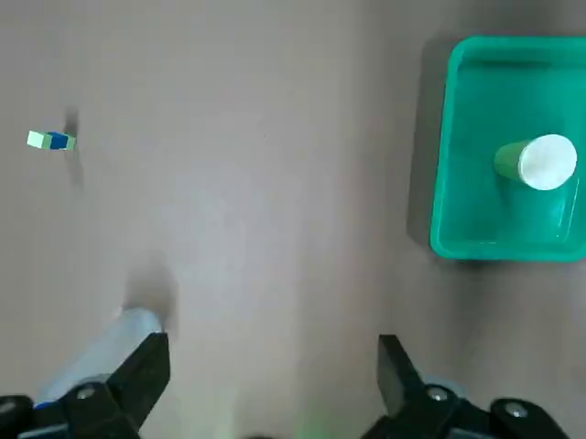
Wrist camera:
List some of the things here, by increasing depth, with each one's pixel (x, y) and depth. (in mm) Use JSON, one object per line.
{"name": "green cup", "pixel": [546, 162], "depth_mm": 455}
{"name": "small green blue block", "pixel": [49, 140], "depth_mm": 516}
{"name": "green plastic tray", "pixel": [500, 91], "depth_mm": 533}

